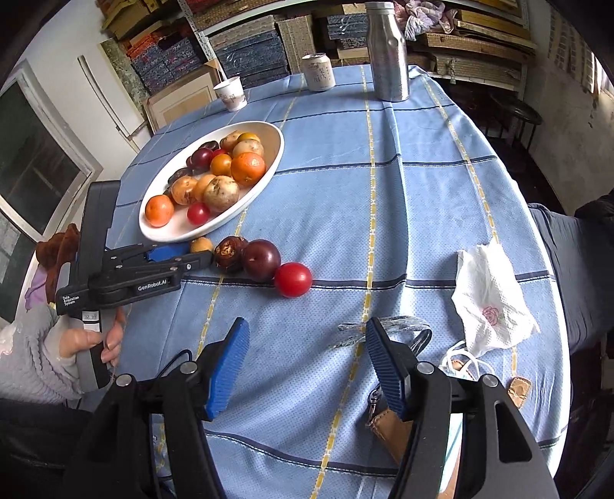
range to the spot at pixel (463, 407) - 6 centimetres
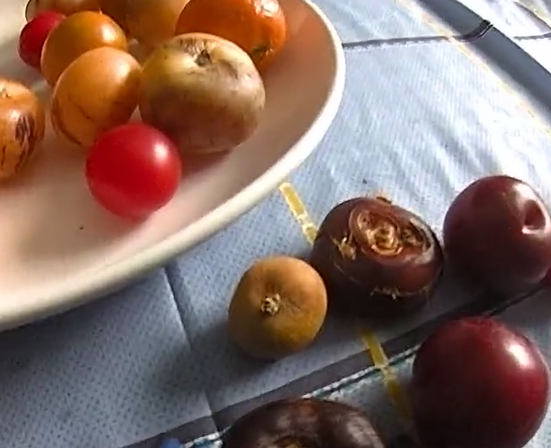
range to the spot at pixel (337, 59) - 17 centimetres
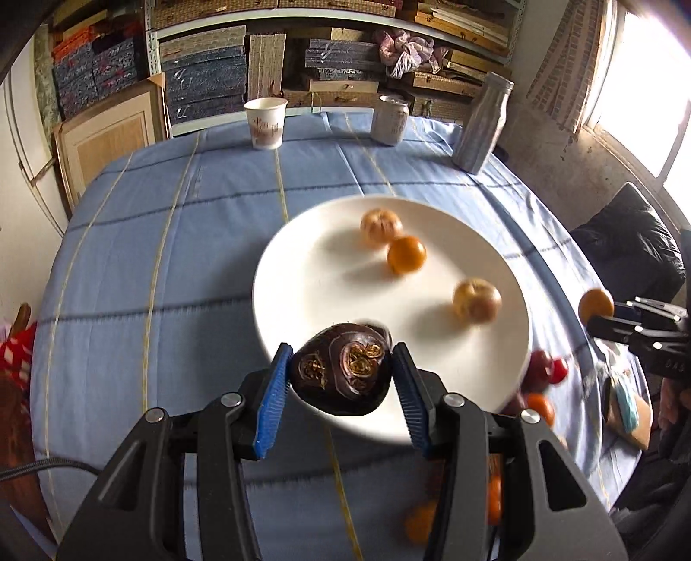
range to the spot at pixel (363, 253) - 27 centimetres
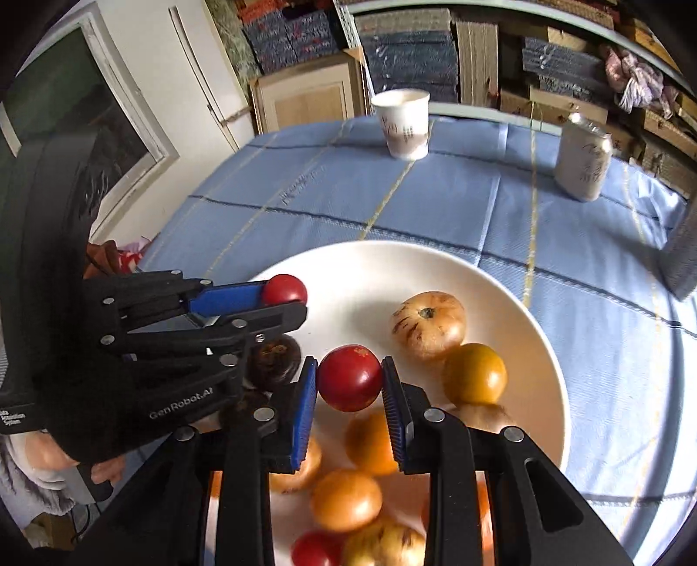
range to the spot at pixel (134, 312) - 11 centimetres
